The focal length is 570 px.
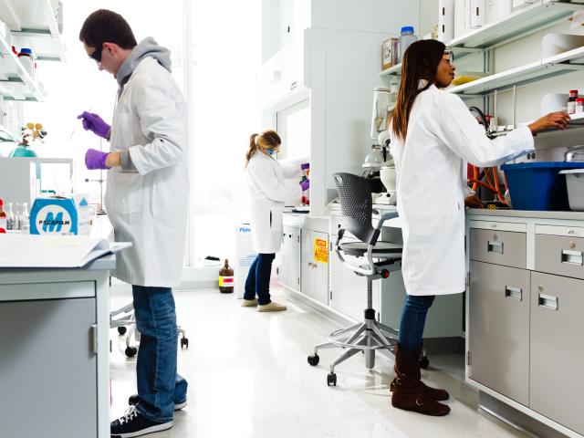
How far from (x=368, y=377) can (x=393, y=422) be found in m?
0.56

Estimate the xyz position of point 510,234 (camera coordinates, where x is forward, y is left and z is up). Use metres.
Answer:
(2.15, -0.83, -0.06)

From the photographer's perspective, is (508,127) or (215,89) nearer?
(508,127)

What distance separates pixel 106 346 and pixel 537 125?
67.9 inches

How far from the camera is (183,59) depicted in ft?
17.8

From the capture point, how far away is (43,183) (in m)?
3.36

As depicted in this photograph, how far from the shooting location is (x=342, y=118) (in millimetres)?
3943

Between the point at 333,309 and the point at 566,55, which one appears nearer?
the point at 566,55

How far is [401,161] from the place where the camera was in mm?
2428

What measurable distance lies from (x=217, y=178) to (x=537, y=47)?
331cm

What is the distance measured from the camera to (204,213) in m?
5.55

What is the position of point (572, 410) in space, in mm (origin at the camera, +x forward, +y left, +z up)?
(1852, -918, -625)

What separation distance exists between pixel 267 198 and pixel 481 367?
2.52 m

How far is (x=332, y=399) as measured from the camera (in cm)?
255

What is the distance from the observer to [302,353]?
327cm

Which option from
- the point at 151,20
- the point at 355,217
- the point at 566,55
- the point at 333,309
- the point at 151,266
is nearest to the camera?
the point at 151,266

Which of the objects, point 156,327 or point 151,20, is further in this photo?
point 151,20

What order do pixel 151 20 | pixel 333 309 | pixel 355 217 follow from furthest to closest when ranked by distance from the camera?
1. pixel 151 20
2. pixel 333 309
3. pixel 355 217

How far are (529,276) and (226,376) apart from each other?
155 cm

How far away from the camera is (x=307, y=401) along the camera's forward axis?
251cm

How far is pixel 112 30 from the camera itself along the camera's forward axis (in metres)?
1.93

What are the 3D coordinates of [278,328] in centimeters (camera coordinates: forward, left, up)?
(386, 9, -75)

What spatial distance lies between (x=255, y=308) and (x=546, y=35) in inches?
113
